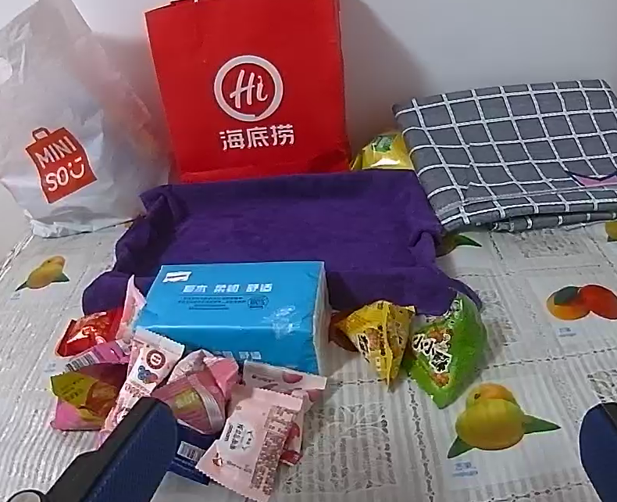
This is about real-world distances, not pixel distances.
The straight-line distance between the spot at pixel column 465, row 34 and the spot at pixel column 126, row 72 is 49.3 cm.
The spot at pixel column 126, row 72 appears at a camera distance of 64.7 cm.
In camera coordinates, the spot at pixel column 266, row 23 has a depth of 51.0 cm.
The z-distance from the camera to the spot at pixel column 536, row 87 is 61.2 cm.
From the look of it, the spot at pixel column 341, row 256 is 51.4 cm from the camera.
The camera depth at the spot at pixel column 465, row 34 is 60.4 cm.
